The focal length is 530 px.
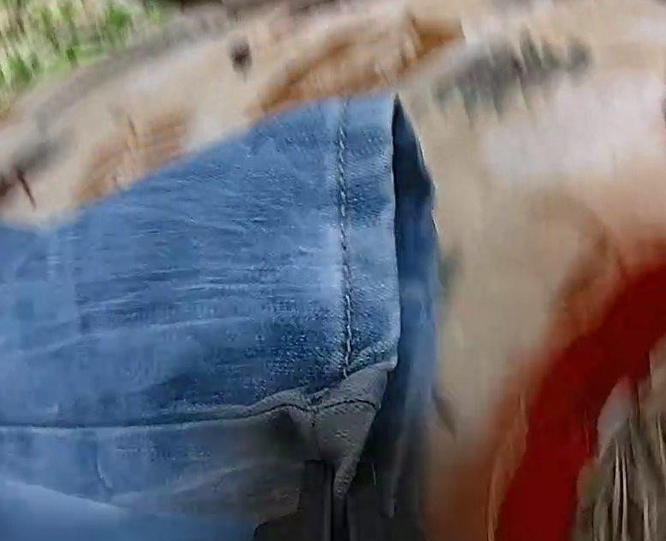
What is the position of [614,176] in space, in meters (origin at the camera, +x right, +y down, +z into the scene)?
(0.137, -0.049, 0.230)

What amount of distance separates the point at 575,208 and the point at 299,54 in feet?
0.861

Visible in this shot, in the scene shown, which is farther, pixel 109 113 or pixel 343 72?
pixel 109 113

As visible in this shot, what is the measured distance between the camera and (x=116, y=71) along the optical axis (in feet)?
1.584

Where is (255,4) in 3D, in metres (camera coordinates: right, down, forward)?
(-0.076, -0.268, 0.480)

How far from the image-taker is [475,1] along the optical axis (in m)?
0.394

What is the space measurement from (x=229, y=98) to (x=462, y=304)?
255 millimetres

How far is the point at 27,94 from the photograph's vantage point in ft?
1.752

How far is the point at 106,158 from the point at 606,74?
356 millimetres

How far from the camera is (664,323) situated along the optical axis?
173mm

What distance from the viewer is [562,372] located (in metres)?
0.177

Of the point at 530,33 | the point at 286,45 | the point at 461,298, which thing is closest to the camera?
the point at 461,298

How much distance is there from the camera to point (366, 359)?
0.127 m

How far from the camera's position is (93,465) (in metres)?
0.137

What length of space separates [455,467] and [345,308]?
7.8 centimetres

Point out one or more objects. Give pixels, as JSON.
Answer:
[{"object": "jeans", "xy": [151, 314]}]

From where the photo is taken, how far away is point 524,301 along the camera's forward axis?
0.202 meters

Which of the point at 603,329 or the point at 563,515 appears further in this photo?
the point at 603,329
